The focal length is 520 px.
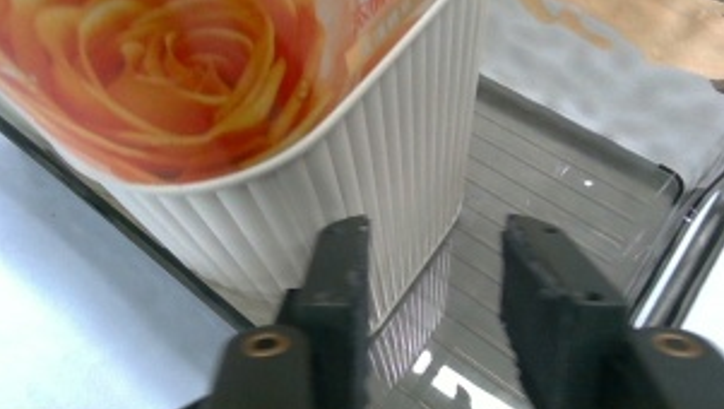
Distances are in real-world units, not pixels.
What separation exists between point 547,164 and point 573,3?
6.1cm

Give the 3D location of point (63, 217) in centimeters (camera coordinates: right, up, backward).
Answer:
(-12.3, -0.6, -22.2)

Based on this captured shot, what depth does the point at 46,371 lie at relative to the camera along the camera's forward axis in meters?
0.190

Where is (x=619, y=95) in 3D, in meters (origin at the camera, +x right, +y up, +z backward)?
(0.097, 0.041, -0.193)

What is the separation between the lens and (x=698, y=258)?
110 mm

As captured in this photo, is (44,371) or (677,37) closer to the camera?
(677,37)

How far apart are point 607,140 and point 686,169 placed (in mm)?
32

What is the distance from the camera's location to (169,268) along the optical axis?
7.91 inches

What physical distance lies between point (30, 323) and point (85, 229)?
41 millimetres

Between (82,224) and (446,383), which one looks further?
(82,224)

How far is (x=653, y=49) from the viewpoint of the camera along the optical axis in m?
0.171

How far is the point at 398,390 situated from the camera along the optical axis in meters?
0.172

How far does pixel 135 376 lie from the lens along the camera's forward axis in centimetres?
18.6

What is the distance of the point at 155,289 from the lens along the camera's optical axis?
0.660 ft

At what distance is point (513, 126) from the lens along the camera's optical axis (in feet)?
0.720

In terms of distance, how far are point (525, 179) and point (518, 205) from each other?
0.49 inches

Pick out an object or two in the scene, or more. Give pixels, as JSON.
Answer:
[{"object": "cream bottle", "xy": [244, 85]}]

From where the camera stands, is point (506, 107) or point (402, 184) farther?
point (506, 107)
